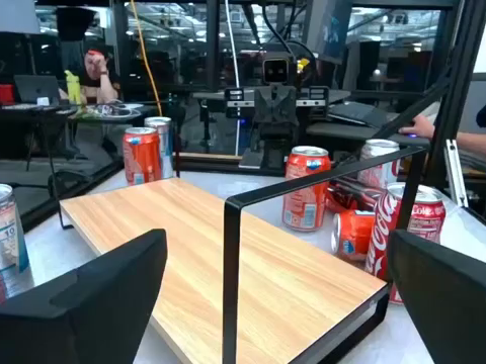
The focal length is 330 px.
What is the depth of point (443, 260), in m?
0.08
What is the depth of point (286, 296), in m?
0.30
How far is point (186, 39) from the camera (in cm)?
313.5
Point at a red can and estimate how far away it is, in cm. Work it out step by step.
Location: (142, 157)
Opposite edges: (123, 156), (159, 154)
Size in the image = sqrt((159 - 123)^2 + (156 - 154)^2) = 36 px
Physical size: about 6.2 cm
Depth = focal length * physical size / size in the image = 330 * 6.2 / 36 = 56.8 cm
